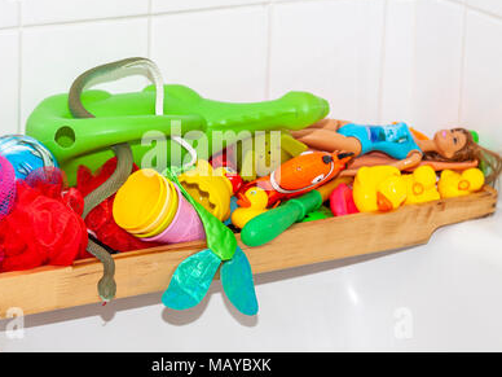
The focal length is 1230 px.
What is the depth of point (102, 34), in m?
1.521
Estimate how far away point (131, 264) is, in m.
1.348
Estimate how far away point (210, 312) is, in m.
1.520
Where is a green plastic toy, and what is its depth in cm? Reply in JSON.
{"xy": [145, 121], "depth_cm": 140.6}
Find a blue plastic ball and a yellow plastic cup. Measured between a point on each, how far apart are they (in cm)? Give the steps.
Blue plastic ball: at (22, 153), depth ≈ 134.9 cm
Yellow plastic cup: at (140, 200), depth ≈ 135.7 cm
Gap across the image ≈ 13.8 cm
Depth gap = 135.7 - 134.9 = 0.8 cm
Distance = √(gap across the image² + depth gap²) = √(13.8² + 0.8²) = 13.8 cm
